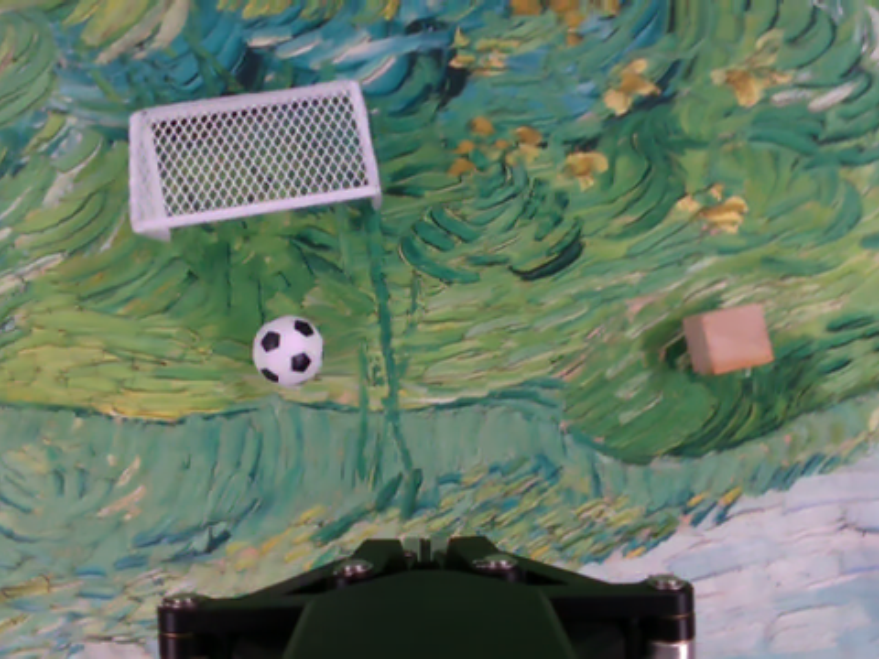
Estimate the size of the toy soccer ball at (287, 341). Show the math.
True size ≈ 3.3 cm
Edge pixels: (287, 317), (287, 385)
Apparent size = 385 − 317 = 68 px
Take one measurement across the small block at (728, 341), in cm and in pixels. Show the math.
True size ≈ 3.1 cm
Edge pixels: (721, 309), (734, 370)
Apparent size = √((734 − 721)² + (370 − 309)²) = 62 px
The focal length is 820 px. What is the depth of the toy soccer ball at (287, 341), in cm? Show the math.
Depth = focal length × true size ÷ apparent size = 820 × 3.3 ÷ 68 = 39.8 cm
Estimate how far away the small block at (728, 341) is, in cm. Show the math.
Depth = focal length × true size ÷ apparent size = 820 × 3.1 ÷ 62 = 41.0 cm
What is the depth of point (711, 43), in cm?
44.2
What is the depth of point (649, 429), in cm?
44.4
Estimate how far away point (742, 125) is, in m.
0.443
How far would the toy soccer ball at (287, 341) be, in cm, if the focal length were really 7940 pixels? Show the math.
Depth = focal length × true size ÷ apparent size = 7940 × 3.3 ÷ 68 = 385.3 cm
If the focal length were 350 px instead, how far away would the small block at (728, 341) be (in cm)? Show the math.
Depth = focal length × true size ÷ apparent size = 350 × 3.1 ÷ 62 = 17.5 cm
